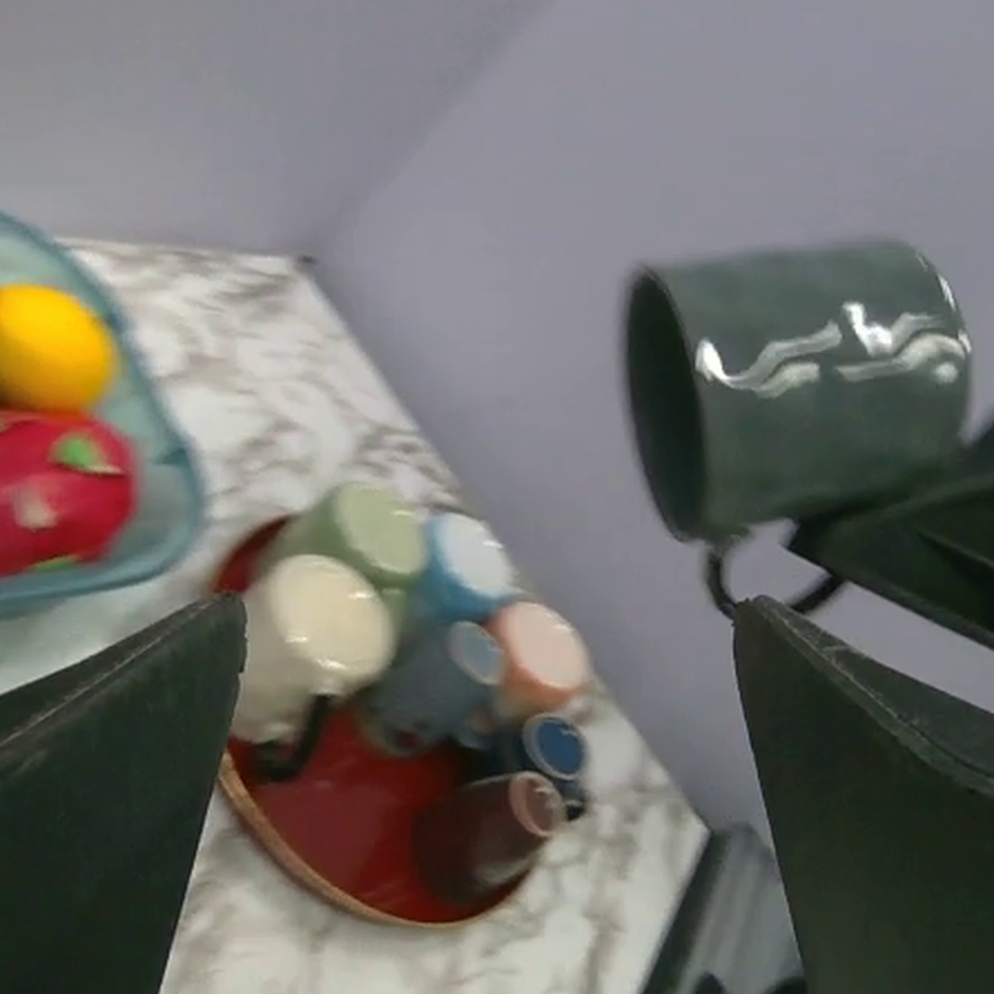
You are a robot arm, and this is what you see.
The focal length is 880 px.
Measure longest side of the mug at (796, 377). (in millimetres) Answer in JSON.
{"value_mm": 112}

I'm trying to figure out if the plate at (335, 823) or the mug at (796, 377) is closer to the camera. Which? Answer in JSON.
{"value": "mug"}

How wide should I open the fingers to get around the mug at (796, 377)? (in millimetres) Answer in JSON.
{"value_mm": 79}

